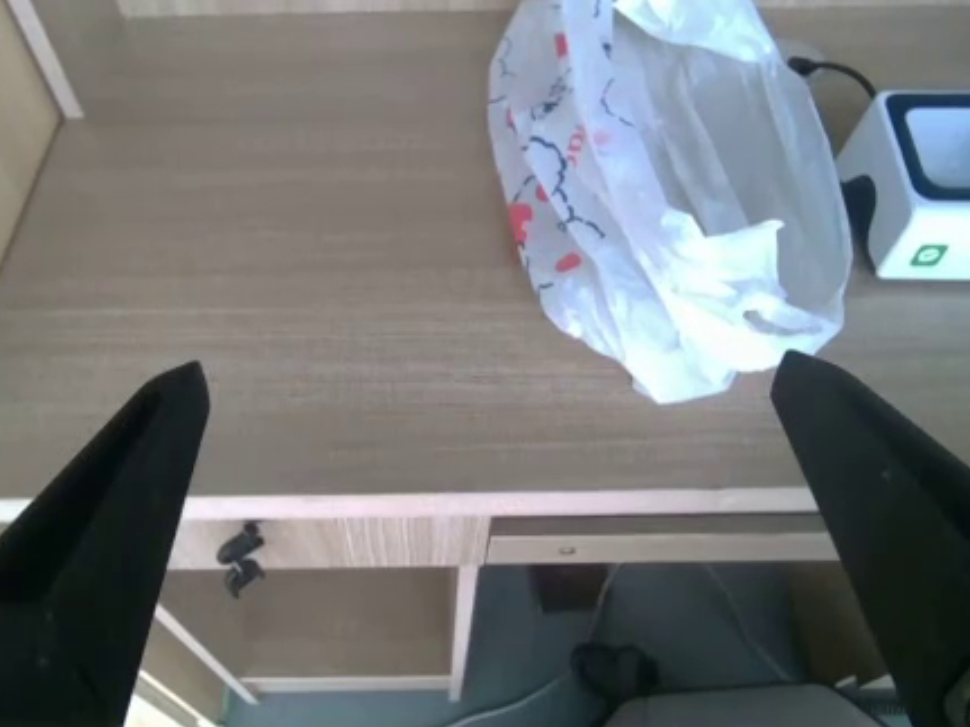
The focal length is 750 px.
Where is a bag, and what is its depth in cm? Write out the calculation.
Position in the image: (705, 190)
Opposite edges: (512, 221), (827, 146)
Apparent span = sqrt((827 - 512)^2 + (221 - 146)^2) = 324 px
True span ≈ 21.5 cm
Distance from the camera = focal length * true span / apparent span = 750 * 21.5 / 324 = 49.8 cm
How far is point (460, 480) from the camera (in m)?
0.41
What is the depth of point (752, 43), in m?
0.53
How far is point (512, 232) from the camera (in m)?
0.51
